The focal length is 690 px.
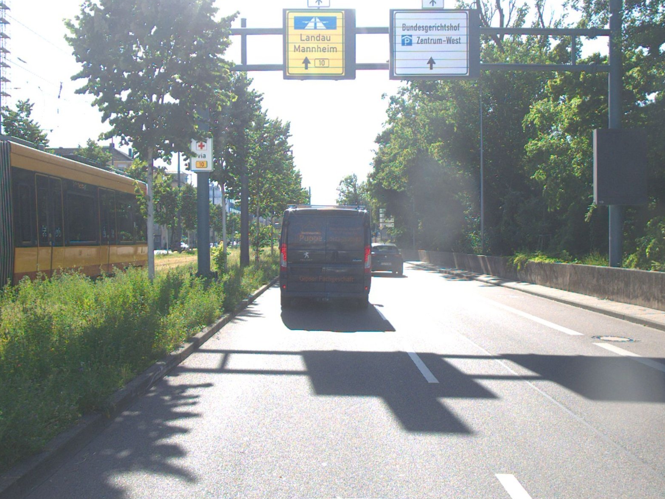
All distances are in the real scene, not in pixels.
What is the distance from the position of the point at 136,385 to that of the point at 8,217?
8.69 m

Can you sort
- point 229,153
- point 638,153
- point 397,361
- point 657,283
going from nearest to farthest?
point 397,361, point 657,283, point 638,153, point 229,153

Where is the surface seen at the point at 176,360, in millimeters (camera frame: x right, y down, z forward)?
(-1838, 1248, 8094)

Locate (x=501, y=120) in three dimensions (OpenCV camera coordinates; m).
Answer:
(8.57, -6.24, 34.79)

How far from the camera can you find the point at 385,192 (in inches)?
2558

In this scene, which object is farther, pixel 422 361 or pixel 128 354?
pixel 422 361

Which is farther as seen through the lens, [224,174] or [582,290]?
[224,174]

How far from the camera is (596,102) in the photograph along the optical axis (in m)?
20.4

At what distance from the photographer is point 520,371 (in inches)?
327

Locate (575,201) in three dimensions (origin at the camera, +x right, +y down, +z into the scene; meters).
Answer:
(8.84, -1.67, 24.97)

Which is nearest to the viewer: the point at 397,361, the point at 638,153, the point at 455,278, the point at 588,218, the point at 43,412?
the point at 43,412

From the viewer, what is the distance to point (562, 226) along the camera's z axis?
28.1 metres

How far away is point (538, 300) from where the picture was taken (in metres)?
17.6

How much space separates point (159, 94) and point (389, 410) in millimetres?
8374

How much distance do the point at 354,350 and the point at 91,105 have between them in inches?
288

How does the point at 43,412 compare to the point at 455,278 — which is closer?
the point at 43,412

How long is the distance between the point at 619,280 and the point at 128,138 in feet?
39.4

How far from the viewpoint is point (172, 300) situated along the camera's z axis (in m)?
10.8

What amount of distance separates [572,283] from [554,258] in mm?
1838

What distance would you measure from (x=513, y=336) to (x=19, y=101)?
29.6m

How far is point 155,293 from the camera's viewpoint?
11.6 m

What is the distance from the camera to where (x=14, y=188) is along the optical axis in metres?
14.2

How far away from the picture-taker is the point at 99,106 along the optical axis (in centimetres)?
1308
